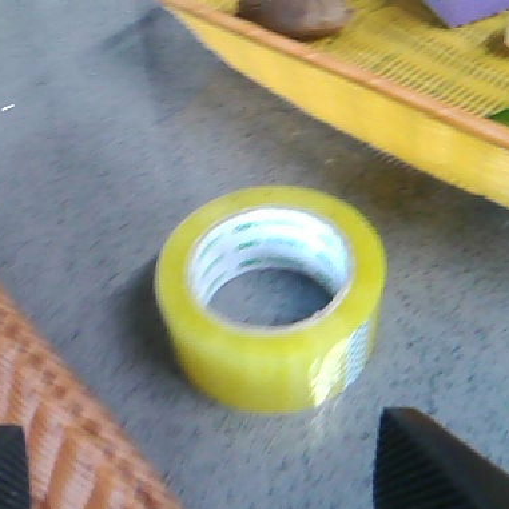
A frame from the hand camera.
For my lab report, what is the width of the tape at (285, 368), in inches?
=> 4.2 in
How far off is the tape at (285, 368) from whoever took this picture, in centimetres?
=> 29.6 cm
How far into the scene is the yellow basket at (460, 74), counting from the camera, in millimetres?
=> 448 mm
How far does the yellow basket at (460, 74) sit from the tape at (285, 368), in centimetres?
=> 27.2 cm
